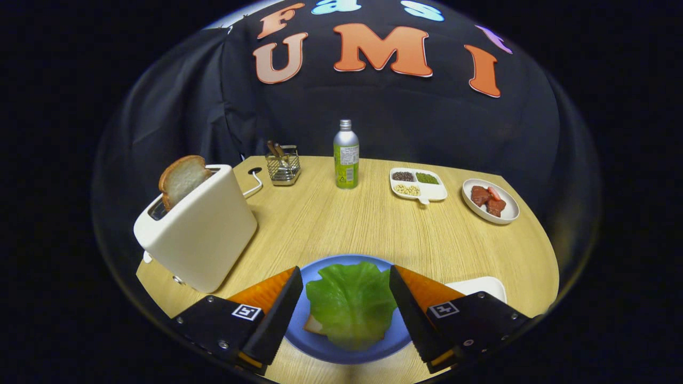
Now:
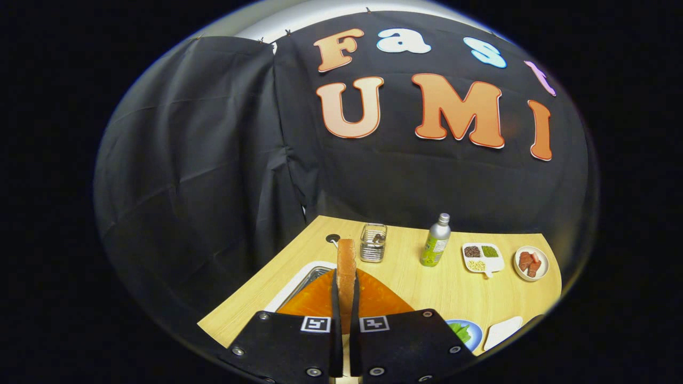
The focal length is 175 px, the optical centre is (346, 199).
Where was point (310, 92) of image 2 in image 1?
[250, 55]
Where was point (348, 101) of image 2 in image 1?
[277, 54]
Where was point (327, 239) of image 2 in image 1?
[249, 172]
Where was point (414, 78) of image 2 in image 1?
[335, 28]
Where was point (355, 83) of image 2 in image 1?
[284, 40]
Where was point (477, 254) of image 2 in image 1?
[409, 179]
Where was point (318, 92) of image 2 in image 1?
[254, 53]
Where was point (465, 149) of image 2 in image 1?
[388, 78]
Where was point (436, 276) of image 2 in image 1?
[353, 199]
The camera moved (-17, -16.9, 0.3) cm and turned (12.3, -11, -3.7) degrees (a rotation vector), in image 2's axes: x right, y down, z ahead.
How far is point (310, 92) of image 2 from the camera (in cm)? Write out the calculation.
Same point in image 1: (250, 55)
Lens distortion: too large to triangulate
Estimated depth ≈ 72.2 cm
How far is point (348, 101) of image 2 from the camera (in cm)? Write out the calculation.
Same point in image 1: (277, 54)
Lens distortion: too large to triangulate
Estimated depth ≈ 65.9 cm
